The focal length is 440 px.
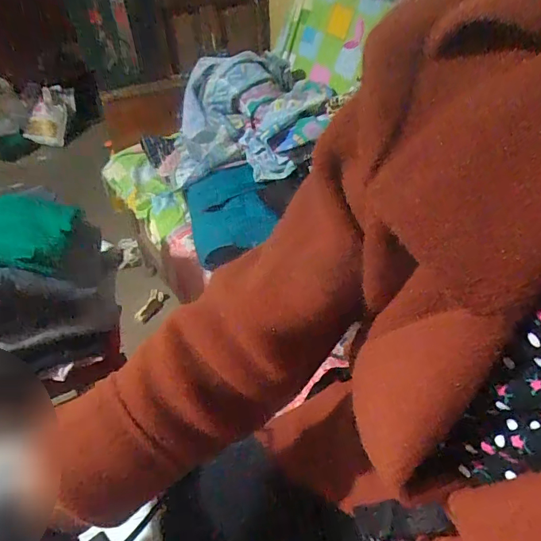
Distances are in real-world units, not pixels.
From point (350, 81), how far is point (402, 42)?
1045mm

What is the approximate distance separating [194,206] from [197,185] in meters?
0.06

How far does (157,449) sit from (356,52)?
1.12 m

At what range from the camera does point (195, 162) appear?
3.425 ft

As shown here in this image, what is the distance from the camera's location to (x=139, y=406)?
0.943 feet

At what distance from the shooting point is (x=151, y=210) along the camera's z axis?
3.236 feet

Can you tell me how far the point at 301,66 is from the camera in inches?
46.54

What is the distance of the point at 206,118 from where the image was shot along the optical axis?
1072mm

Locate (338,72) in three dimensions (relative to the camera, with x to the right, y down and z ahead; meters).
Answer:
(0.177, -0.515, 1.137)

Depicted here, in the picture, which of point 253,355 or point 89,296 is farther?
point 89,296

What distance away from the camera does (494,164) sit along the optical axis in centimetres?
19.1

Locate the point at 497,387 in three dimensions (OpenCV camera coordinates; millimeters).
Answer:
(108, 56, 208)

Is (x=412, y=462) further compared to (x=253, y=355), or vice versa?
(x=253, y=355)

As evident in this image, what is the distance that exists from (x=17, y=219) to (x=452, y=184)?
624 mm

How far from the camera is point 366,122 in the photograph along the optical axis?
0.22m

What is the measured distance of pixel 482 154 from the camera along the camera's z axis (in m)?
0.19

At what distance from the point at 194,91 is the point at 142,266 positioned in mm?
602

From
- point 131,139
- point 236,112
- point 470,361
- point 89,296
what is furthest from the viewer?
point 131,139

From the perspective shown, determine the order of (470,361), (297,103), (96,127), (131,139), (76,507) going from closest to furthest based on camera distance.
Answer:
(470,361)
(76,507)
(297,103)
(131,139)
(96,127)

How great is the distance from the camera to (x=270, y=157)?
937 millimetres

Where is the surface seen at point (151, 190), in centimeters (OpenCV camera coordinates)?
(-29.7, -20.0, 109.0)

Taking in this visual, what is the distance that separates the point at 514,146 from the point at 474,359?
9.4 centimetres

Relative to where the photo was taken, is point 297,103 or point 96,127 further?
point 96,127
